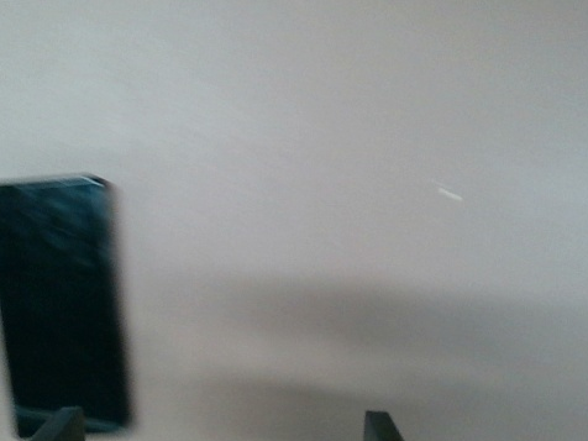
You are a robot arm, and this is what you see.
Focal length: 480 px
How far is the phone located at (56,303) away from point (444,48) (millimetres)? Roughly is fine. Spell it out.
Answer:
two hundred seventy millimetres
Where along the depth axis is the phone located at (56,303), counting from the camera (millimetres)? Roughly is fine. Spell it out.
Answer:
two hundred seventy-three millimetres
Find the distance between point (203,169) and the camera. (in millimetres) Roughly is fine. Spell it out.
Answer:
two hundred seventy-nine millimetres
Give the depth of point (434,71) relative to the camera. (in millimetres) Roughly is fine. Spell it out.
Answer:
two hundred eighty-three millimetres
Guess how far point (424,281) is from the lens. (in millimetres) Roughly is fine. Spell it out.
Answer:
two hundred eighty-five millimetres
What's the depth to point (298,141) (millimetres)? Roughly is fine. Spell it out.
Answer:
two hundred eighty millimetres
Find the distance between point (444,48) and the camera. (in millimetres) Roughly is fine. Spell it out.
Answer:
two hundred eighty-two millimetres
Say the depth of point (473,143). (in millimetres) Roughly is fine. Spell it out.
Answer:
two hundred eighty-four millimetres
